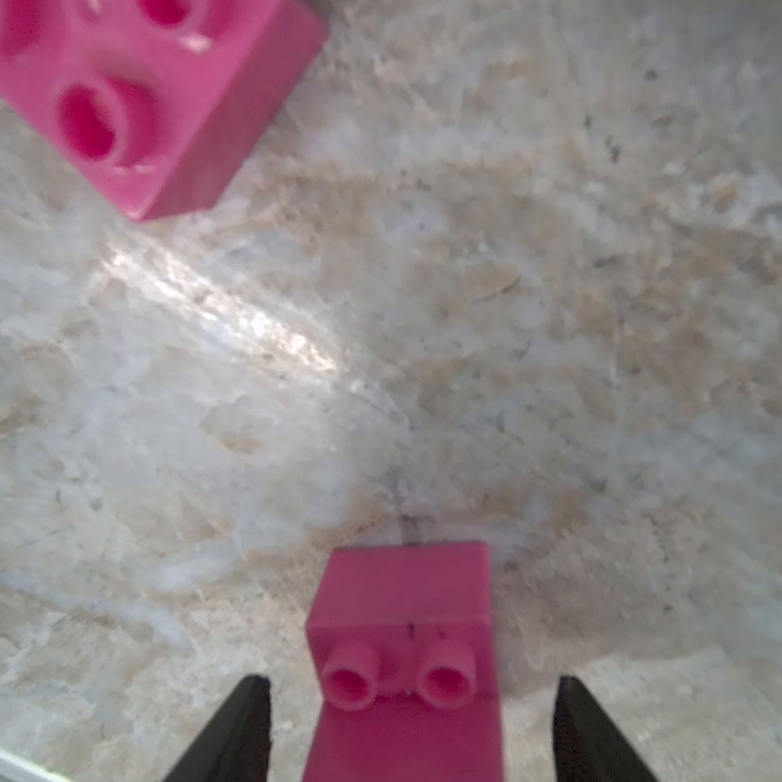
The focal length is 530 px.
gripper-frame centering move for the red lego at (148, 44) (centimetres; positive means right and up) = -3.1, 9.5
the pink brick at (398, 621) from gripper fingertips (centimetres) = 2.1
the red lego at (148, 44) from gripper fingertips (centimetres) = 10.0
